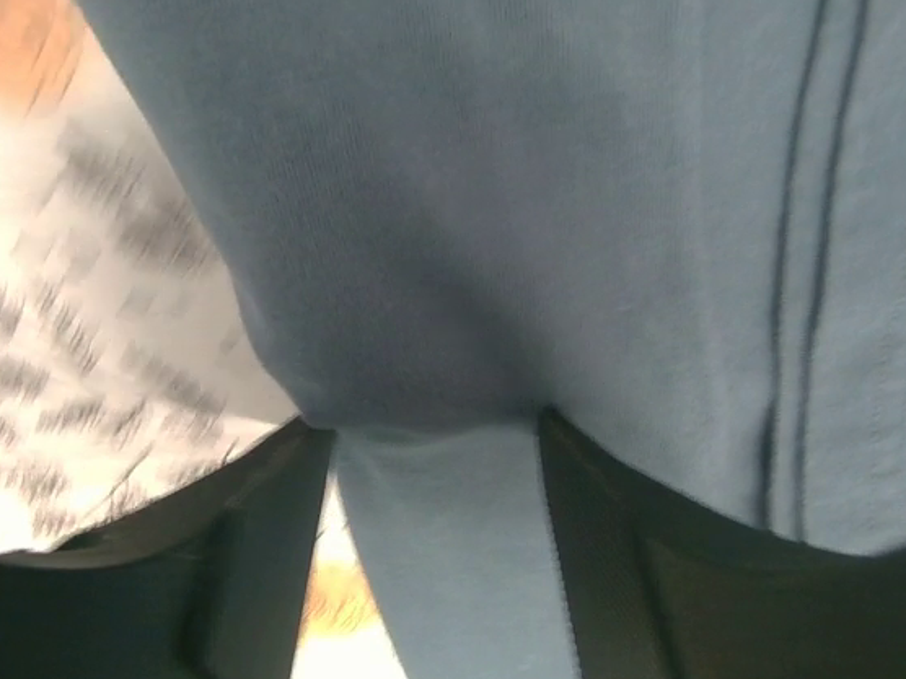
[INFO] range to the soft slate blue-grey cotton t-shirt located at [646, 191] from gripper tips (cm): 6.9
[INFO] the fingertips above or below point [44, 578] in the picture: above
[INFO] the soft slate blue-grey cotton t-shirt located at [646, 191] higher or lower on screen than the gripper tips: higher
